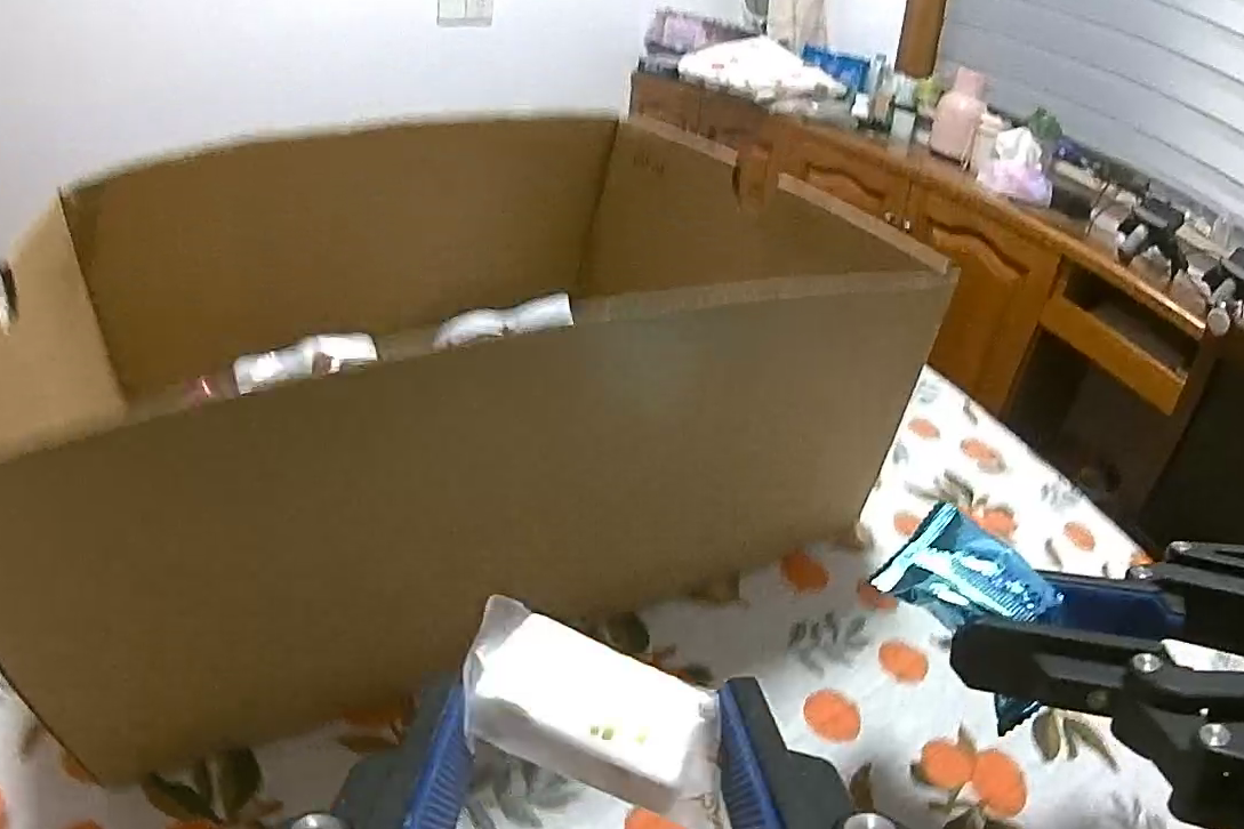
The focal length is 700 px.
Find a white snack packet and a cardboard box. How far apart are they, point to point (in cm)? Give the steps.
White snack packet: pixel (556, 698), depth ≈ 11.6 cm
Cardboard box: pixel (182, 585), depth ≈ 13.3 cm
Difference across the image ≈ 8.5 cm
Depth difference = 13.3 - 11.6 = 1.7 cm
Total distance = sqrt(difference across the image^2 + depth difference^2) = sqrt(8.5^2 + 1.7^2) = 8.7 cm
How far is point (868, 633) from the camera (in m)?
0.25
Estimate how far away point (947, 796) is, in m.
0.20
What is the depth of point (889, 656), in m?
0.24
